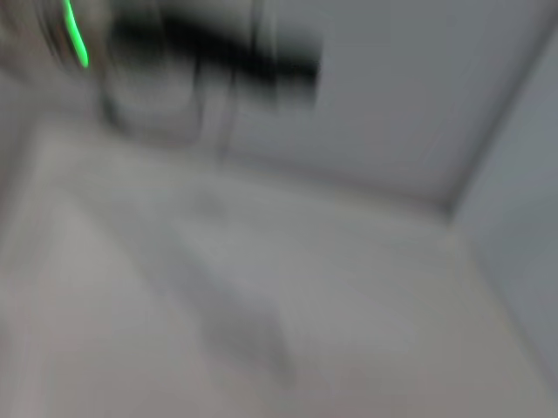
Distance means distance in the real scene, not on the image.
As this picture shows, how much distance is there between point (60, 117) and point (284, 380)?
0.375m

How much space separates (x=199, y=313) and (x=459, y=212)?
427 mm

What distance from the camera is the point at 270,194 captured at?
2.041 ft

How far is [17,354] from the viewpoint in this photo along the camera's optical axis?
36.6 centimetres

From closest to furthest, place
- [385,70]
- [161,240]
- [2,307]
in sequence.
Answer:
[2,307] → [161,240] → [385,70]

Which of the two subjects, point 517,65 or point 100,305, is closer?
point 100,305

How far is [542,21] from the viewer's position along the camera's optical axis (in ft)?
2.012

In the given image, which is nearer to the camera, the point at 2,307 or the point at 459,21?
the point at 2,307

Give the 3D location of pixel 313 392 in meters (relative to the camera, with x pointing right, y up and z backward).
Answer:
(0.023, -0.147, -0.429)

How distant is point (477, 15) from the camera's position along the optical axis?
597 millimetres

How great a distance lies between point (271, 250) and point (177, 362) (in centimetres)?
17.4

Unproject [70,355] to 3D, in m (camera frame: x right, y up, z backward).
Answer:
(-0.153, -0.104, -0.380)

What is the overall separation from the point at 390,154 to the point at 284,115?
6.01 inches

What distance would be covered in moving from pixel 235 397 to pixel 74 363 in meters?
0.119

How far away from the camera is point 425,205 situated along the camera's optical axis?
2.446 feet

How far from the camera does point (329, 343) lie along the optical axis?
1.557 ft

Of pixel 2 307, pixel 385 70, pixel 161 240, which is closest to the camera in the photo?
pixel 2 307

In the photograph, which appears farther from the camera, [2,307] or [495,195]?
[495,195]

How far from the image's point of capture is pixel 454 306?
0.591 metres

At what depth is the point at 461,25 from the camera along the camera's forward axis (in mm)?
602

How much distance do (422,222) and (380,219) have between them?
7.0cm

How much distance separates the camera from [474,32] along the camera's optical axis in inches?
23.97

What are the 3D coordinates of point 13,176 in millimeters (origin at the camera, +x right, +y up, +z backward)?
(-251, 32, -492)
